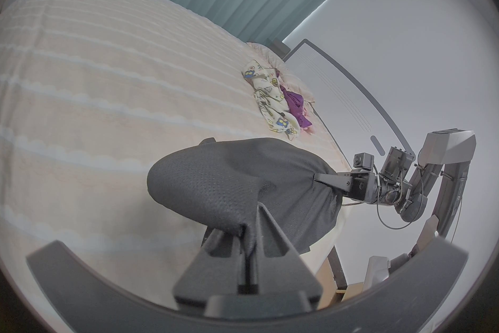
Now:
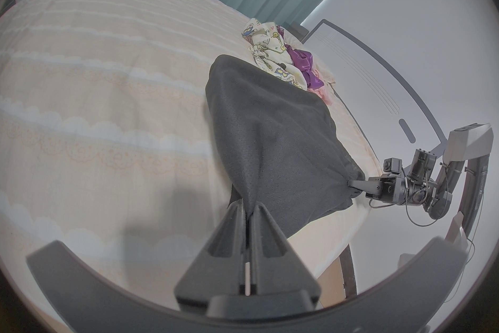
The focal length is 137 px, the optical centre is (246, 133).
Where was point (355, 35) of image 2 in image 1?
[334, 57]
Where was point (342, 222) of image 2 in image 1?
[329, 232]
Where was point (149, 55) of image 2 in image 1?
[200, 142]
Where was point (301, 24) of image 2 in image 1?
[283, 41]
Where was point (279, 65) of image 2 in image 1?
[280, 114]
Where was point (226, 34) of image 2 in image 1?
[233, 81]
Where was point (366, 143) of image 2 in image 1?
[342, 157]
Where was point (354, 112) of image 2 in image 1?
[331, 129]
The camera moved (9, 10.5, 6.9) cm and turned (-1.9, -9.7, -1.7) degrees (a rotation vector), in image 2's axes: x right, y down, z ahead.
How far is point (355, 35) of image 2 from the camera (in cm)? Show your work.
Match in image 1: (334, 57)
Lens distortion: too large to triangulate
Depth by eye ≈ 78.7 cm
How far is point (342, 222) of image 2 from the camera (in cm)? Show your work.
Match in image 1: (329, 232)
Lens distortion: too large to triangulate
Depth by eye ≈ 16.8 cm
